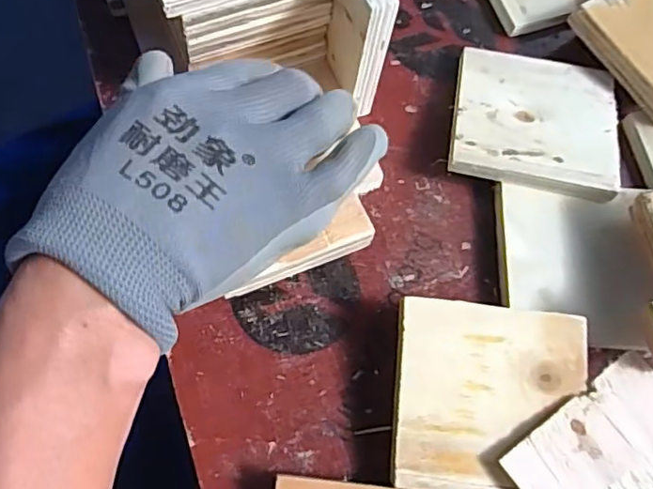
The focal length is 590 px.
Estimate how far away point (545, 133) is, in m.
0.34
